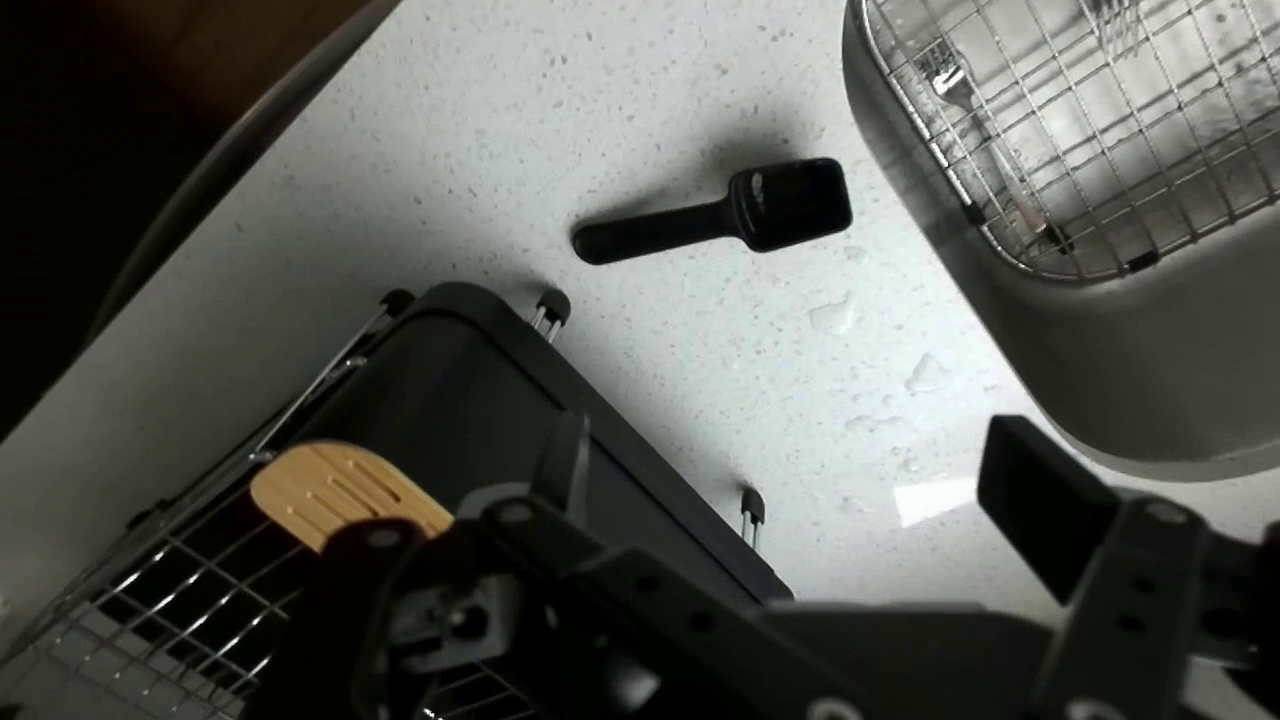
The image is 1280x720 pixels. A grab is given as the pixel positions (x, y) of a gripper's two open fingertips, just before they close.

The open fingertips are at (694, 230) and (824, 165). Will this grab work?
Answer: No

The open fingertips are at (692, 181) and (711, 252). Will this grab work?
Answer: Yes

